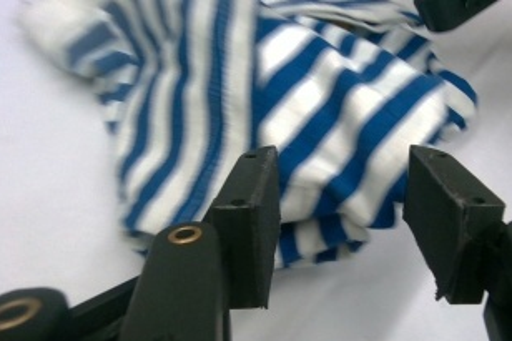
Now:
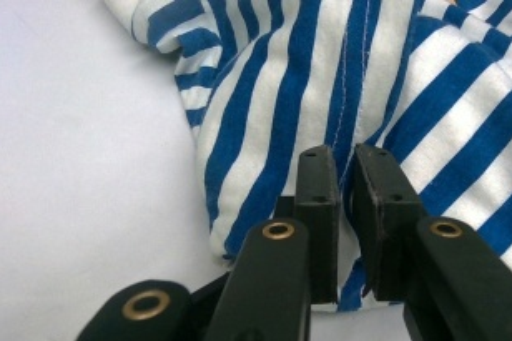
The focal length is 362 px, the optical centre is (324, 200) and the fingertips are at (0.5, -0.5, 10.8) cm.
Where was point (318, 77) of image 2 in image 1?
[196, 74]
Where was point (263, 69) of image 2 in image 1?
[161, 77]
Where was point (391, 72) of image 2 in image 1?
[247, 57]
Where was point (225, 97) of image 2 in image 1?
[137, 105]
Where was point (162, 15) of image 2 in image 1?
[80, 46]
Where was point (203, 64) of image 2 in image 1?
[119, 81]
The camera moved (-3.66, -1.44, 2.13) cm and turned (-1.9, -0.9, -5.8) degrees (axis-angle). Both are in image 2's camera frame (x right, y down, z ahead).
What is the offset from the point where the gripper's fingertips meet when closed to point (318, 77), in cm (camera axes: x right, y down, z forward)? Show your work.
Same point in image 1: (196, 74)
Lens distortion: small
Without the rotation = (196, 74) rotated by (1.9, 0.9, 5.8) degrees = (215, 49)
Disparity in x = 215 - 318 = -103 px
Pixels from centre = 215 - 324 = -109 px
Depth = (focal length · move right - pixels from centre · move ahead) / disparity = (362 · (-3.66) - (-109) · 2.13) / (-103) = (-1324.92 - (-232.17)) / (-103) = -1092.75 / (-103) = 10.6 cm
Right of the camera = (x - centre x) · depth / focal length = (318 - 324) · 10.6 / 362 = -0.2 cm
Down from the camera = (y - centre y) · depth / focal length = (77 - 200) · 10.6 / 362 = -3.6 cm
Offset = (right, down, depth) - fingertips = (-0.2, -3.6, 10.6) - (0.5, -0.5, 10.8) = (-0.7, -3.1, -0.2) cm
Between the fingers? no
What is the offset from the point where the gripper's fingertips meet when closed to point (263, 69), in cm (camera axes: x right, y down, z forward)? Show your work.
Same point in image 1: (161, 77)
Lens distortion: small
Without the rotation = (161, 77) rotated by (1.9, 0.9, 5.8) degrees = (180, 49)
Disparity in x = 180 - 263 = -83 px
Pixels from centre = 180 - 324 = -144 px
Depth = (focal length · move right - pixels from centre · move ahead) / disparity = (362 · (-3.66) - (-144) · 2.13) / (-83) = (-1324.92 - (-306.72)) / (-83) = -1018.2 / (-83) = 12.3 cm
Right of the camera = (x - centre x) · depth / focal length = (263 - 324) · 12.3 / 362 = -2.1 cm
Down from the camera = (y - centre y) · depth / focal length = (69 - 200) · 12.3 / 362 = -4.5 cm
Offset = (right, down, depth) - fingertips = (-2.1, -4.5, 12.3) - (0.5, -0.5, 10.8) = (-2.6, -4.0, 1.5) cm
Between the fingers? no
